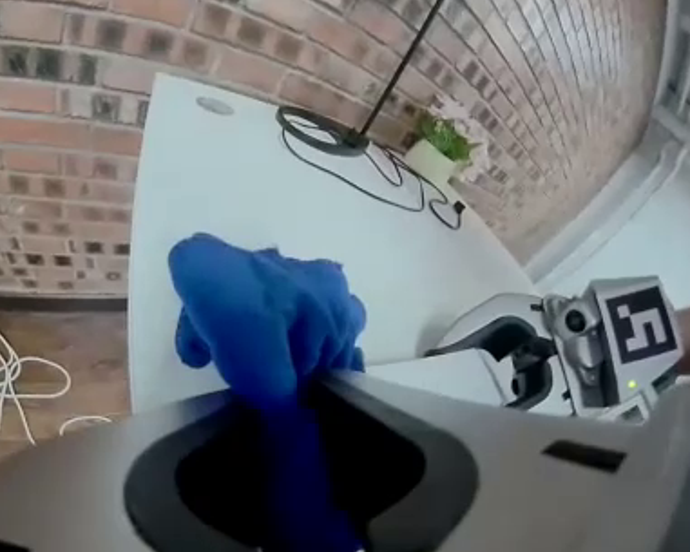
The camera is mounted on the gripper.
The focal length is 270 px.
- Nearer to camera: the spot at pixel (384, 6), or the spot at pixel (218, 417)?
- Looking at the spot at pixel (384, 6) and the spot at pixel (218, 417), what sits nearer the lens is the spot at pixel (218, 417).
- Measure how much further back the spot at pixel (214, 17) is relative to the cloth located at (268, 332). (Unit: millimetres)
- The camera's distance to the spot at pixel (214, 17) is greater than its distance to the cloth located at (268, 332) by 172 mm.
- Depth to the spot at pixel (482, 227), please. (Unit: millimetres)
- The spot at pixel (482, 227) lies at roughly 688 mm from the camera.
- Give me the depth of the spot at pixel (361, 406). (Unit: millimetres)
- The estimated depth of the spot at pixel (361, 406) from the camera is 83 mm.
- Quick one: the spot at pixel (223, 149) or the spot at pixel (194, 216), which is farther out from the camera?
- Of the spot at pixel (194, 216) and the spot at pixel (223, 149), the one farther from the camera is the spot at pixel (223, 149).
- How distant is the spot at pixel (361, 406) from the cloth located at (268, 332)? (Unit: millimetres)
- Taking depth into account, the cloth located at (268, 332) and the spot at pixel (361, 406) are 38 mm apart.
